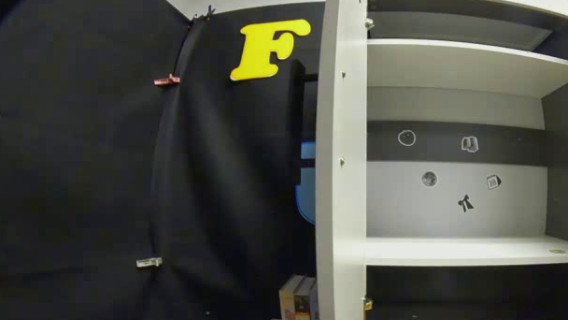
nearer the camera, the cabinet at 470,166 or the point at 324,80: point at 324,80
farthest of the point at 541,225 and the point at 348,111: point at 541,225
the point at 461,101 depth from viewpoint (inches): 26.8
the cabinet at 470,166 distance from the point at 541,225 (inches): 10.9
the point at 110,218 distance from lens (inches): 31.4
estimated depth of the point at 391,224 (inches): 26.9
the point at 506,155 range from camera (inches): 24.3
